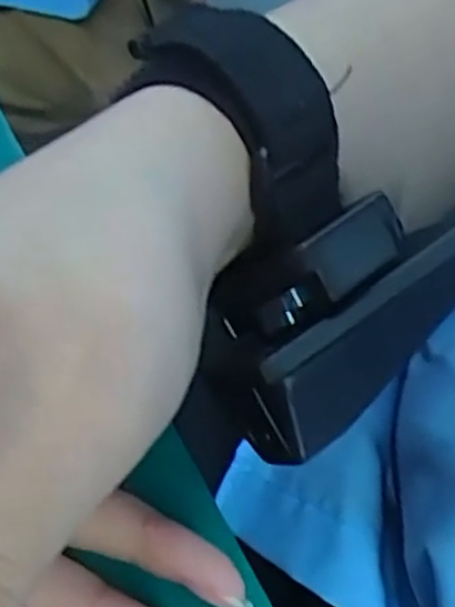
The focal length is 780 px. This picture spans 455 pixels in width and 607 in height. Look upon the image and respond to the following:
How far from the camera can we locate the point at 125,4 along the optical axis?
64.3cm

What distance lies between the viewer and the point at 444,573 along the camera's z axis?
0.756 feet

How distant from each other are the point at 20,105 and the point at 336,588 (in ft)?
1.59

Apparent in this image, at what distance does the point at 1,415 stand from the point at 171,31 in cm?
9.8

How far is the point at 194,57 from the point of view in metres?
0.17

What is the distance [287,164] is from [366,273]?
29mm

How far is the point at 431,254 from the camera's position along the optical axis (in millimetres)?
188

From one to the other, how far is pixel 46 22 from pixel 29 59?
0.03 metres

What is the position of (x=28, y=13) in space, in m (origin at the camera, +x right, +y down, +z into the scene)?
(-0.156, -0.221, 0.624)

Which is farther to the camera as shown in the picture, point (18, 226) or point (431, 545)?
point (431, 545)

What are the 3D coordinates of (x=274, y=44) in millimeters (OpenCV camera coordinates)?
(9, -54, 179)

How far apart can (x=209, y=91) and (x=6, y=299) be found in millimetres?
66

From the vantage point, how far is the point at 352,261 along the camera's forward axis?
175 millimetres

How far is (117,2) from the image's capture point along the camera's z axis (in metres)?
0.64

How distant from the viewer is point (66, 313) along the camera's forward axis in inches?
5.09

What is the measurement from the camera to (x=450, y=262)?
0.629 ft

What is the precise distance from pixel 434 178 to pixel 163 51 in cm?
9.7

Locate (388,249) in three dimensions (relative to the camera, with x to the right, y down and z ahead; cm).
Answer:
(3.5, -1.1, 18.1)

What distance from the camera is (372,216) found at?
18.1 centimetres
